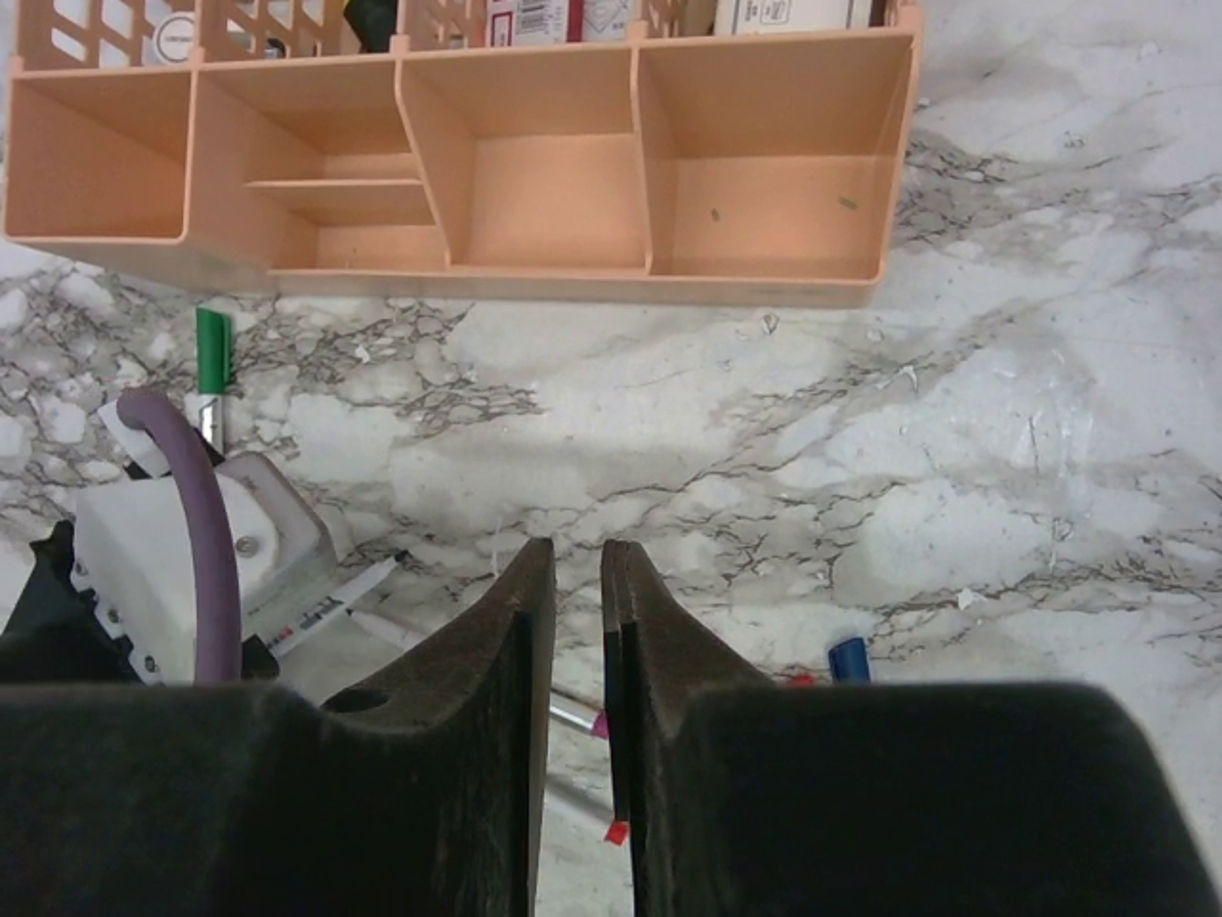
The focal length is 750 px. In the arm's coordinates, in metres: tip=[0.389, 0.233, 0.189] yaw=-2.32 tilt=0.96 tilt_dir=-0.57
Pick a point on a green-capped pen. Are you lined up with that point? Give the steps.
Green-capped pen: pixel (214, 329)
Where the gripper would land if lowered straight down: (693, 526)
Error right in the image ≈ -0.224 m
Error up in the image ≈ 0.093 m
Image right, in the arm's axes = (cos(yaw), sin(yaw)) = (cos(-2.32), sin(-2.32)) = (-0.681, -0.732)
Image up, in the arm's axes = (-sin(yaw), cos(yaw)) = (0.732, -0.681)
Move = error right × image right + error up × image up = -0.224 × (-0.681, -0.732) + 0.093 × (0.732, -0.681) = (0.221, 0.101) m
Goal = tip + move = (0.389, 0.233) + (0.221, 0.101) = (0.610, 0.334) m
Distance to move = √(0.221² + 0.101²) = 0.243 m
Lined up (within 0.02 m)? 0.243 ≥ 0.02, so no
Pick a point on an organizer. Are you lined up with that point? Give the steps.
Organizer: pixel (663, 167)
Where the gripper would land if lowered straight down: (693, 526)
Error right in the image ≈ -0.004 m
Error up in the image ≈ 0.135 m
Image right, in the arm's axes = (cos(yaw), sin(yaw)) = (cos(-2.32), sin(-2.32)) = (-0.681, -0.732)
Image up, in the arm's axes = (-sin(yaw), cos(yaw)) = (0.732, -0.681)
Move = error right × image right + error up × image up = -0.004 × (-0.681, -0.732) + 0.135 × (0.732, -0.681) = (0.102, -0.089) m
Goal = tip + move = (0.389, 0.233) + (0.102, -0.089) = (0.491, 0.144) m
Distance to move = √(0.102² + (-0.089)²) = 0.135 m
Lined up (within 0.02 m)? 0.135 ≥ 0.02, so no
